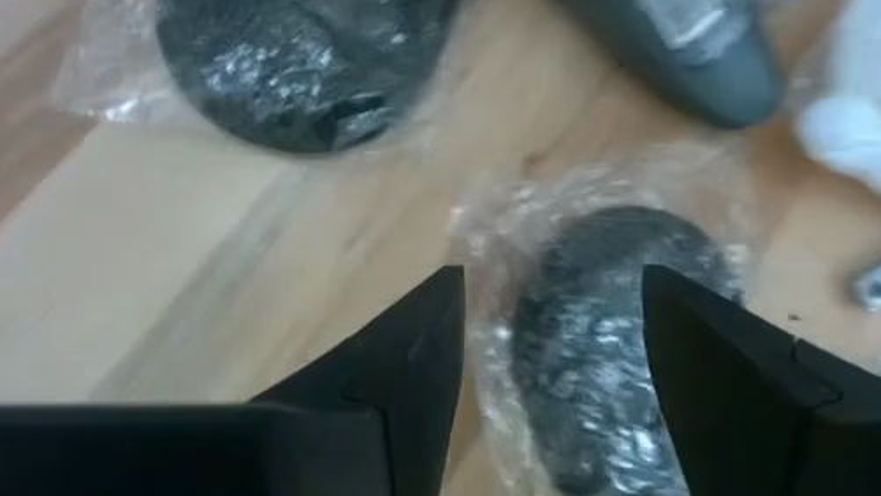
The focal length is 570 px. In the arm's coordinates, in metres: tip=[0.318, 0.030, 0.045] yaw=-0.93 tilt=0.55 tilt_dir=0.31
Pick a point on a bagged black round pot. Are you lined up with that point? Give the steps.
Bagged black round pot: at (598, 331)
Where the gripper would land: (508, 291)
Gap right in the image ≈ 0.024 m
Gap up in the image ≈ -0.011 m
Image right, in the arm's axes = (cos(yaw), sin(yaw)) = (cos(-0.93), sin(-0.93)) = (0.598, -0.802)
Image up, in the arm's axes = (-sin(yaw), cos(yaw)) = (0.802, 0.598)
Move = gap right × image right + gap up × image up = 0.024 × (0.598, -0.802) + (-0.011) × (0.802, 0.598) = (0.006, -0.026) m
Goal = tip + move = (0.318, 0.030) + (0.006, -0.026) = (0.324, 0.004) m
Length of the move = √(0.006² + (-0.026)²) = 0.027 m
Lined up (within 0.02 m)? 0.027 ≥ 0.02, so no
